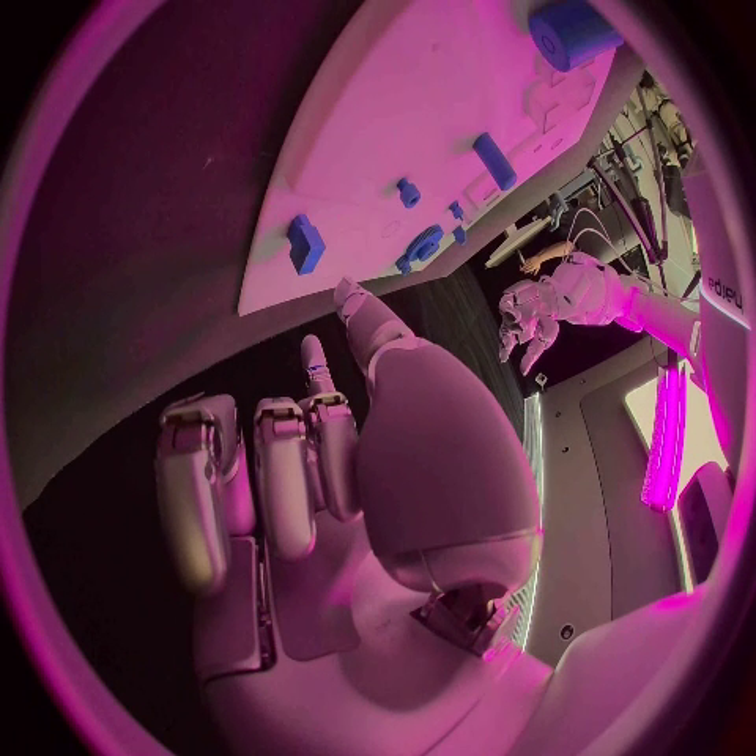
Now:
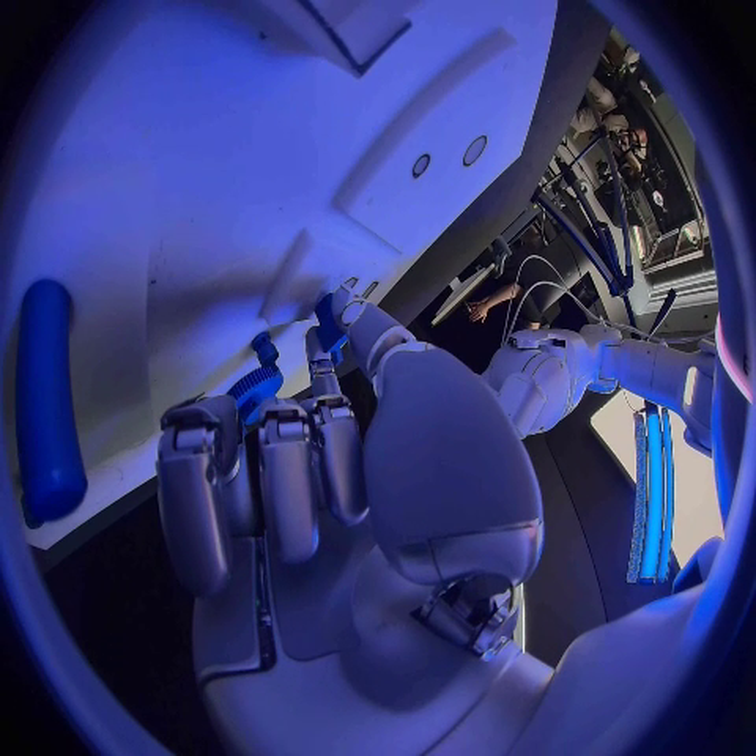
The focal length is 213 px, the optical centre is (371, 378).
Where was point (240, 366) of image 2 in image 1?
[438, 215]
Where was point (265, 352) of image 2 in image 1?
[459, 209]
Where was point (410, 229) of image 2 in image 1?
[521, 172]
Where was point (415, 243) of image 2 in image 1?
[518, 180]
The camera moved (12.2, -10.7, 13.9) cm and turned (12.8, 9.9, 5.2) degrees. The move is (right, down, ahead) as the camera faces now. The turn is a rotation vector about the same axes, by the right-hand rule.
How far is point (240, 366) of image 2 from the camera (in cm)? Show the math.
Match in image 1: (438, 215)
Lens distortion: too large to triangulate
Depth ~ 13.5 cm
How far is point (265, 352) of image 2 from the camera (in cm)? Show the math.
Match in image 1: (459, 209)
Lens distortion: too large to triangulate
Depth ~ 12.7 cm
